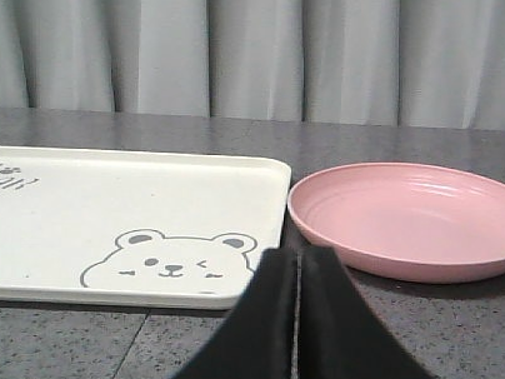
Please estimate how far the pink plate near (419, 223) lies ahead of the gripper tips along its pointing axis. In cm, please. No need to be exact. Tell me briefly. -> 35 cm more.
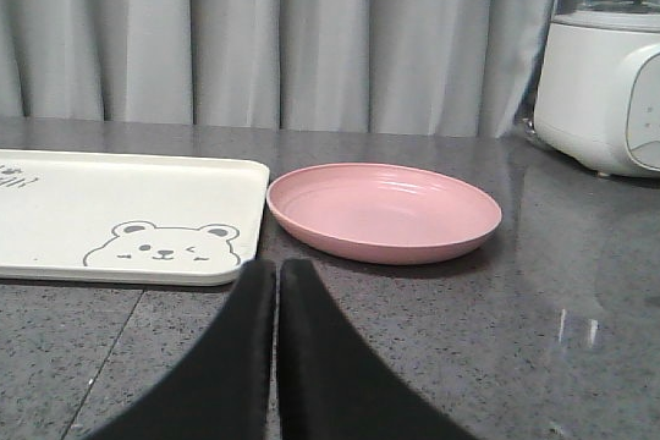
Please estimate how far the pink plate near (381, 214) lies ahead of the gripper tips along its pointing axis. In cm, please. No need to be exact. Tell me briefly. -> 39 cm more.
